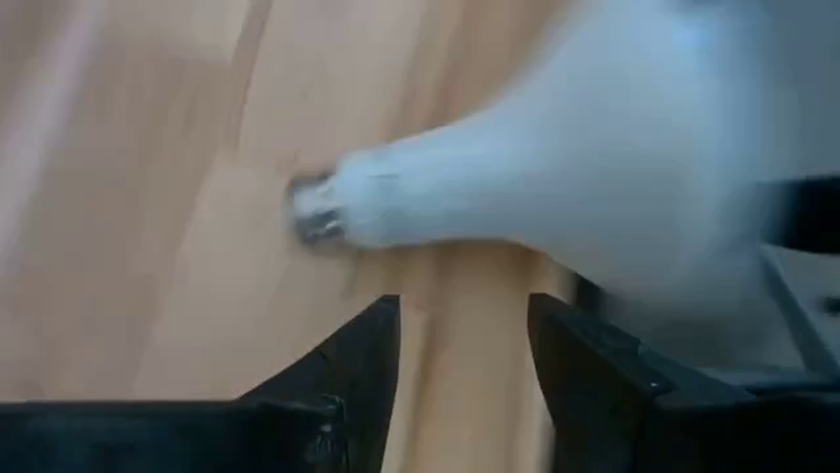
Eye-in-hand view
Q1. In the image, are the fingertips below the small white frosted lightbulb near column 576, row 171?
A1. Yes.

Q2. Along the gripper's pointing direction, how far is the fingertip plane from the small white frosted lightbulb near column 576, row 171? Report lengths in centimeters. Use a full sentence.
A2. Along where the gripper points, the separation between its tips and the small white frosted lightbulb near column 576, row 171 is 2.9 cm.

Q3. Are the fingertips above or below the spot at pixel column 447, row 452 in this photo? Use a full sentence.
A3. The fingertips appear above the spot at pixel column 447, row 452 in the photo.

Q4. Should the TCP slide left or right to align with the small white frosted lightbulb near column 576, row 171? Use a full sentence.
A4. To center on the small white frosted lightbulb near column 576, row 171, the arm must translate right.

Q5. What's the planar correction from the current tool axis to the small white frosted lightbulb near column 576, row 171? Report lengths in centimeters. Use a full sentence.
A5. The alignment correction needed for the small white frosted lightbulb near column 576, row 171 in the gripper's own frame is 3.5 cm to the right and 3.2 cm up.

